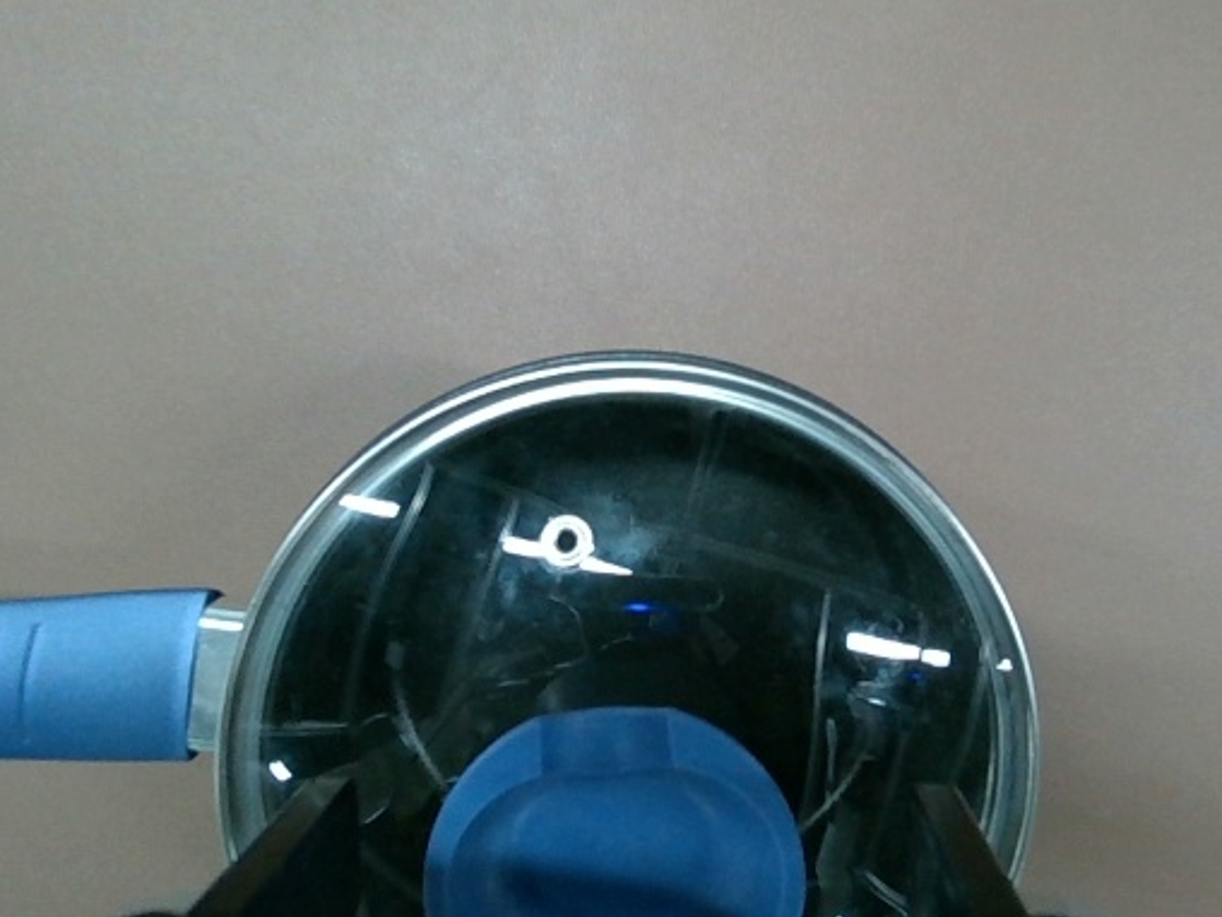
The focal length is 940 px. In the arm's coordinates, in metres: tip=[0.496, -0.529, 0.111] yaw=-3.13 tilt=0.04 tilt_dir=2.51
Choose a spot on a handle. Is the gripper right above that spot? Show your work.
Handle: pixel (80, 677)
Going straight down, the gripper lands at: (636, 801)
Gap right in the image ≈ -0.118 m
Gap up in the image ≈ 0.013 m
Image right, in the arm's axes = (cos(yaw), sin(yaw)) = (cos(-3.13), sin(-3.13)) = (-1.000, -0.012)
Image up, in the arm's axes = (-sin(yaw), cos(yaw)) = (0.012, -1.000)
Move = gap right × image right + gap up × image up = -0.118 × (-1.000, -0.012) + 0.013 × (0.012, -1.000) = (0.118, -0.012) m
Target = tip + move = (0.496, -0.529) + (0.118, -0.012) = (0.614, -0.541) m
Distance to move = √(0.118² + (-0.012)²) = 0.119 m
Lined up (within 0.02 m)? 0.119 ≥ 0.02, so no
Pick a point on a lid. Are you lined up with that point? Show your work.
Lid: pixel (588, 533)
Going straight down, the gripper lands at: (636, 801)
Gap right in the image ≈ -0.009 m
Gap up in the image ≈ 0.044 m
Image right, in the arm's axes = (cos(yaw), sin(yaw)) = (cos(-3.13), sin(-3.13)) = (-1.000, -0.012)
Image up, in the arm's axes = (-sin(yaw), cos(yaw)) = (0.012, -1.000)
Move = gap right × image right + gap up × image up = -0.009 × (-1.000, -0.012) + 0.044 × (0.012, -1.000) = (0.010, -0.044) m
Target = tip + move = (0.496, -0.529) + (0.010, -0.044) = (0.506, -0.573) m
Distance to move = √(0.010² + (-0.044)²) = 0.045 m
Lined up (within 0.02 m)? 0.045 ≥ 0.02, so no
